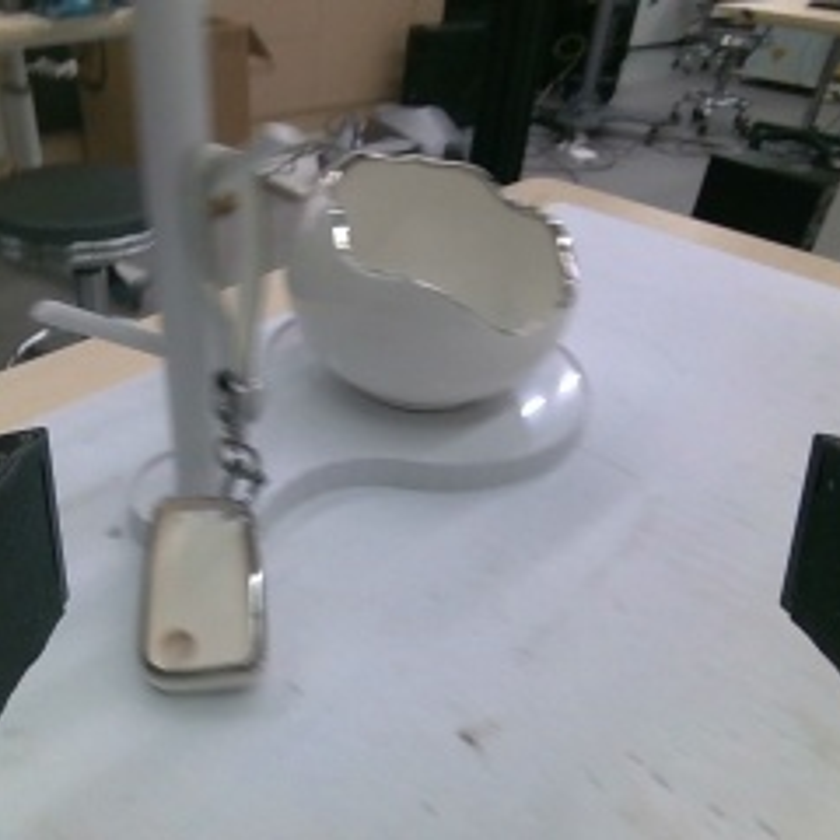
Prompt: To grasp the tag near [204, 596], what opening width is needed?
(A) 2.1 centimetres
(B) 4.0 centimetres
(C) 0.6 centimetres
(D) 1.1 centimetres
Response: B

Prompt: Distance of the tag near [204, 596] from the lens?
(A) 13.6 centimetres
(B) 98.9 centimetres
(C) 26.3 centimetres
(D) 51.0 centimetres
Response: C

